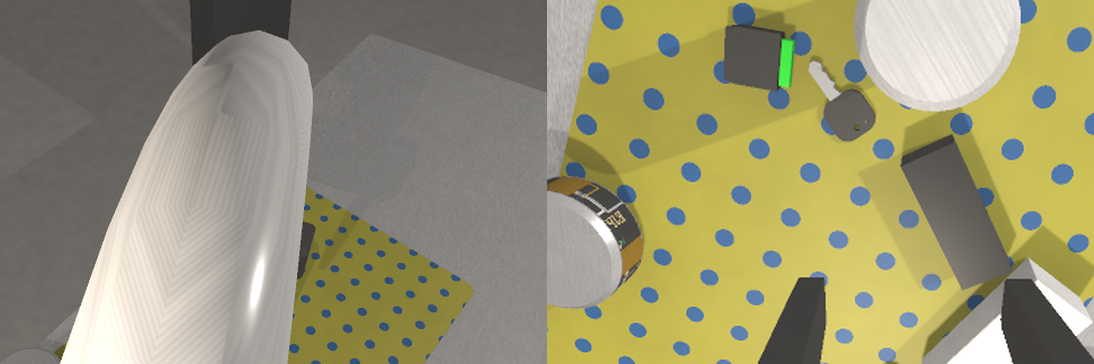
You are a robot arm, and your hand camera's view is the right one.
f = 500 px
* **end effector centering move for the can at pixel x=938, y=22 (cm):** right by 0.8 / up by 7.4
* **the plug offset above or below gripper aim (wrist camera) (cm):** up by 5.0
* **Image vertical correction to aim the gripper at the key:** up
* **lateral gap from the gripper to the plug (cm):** left by 8.0
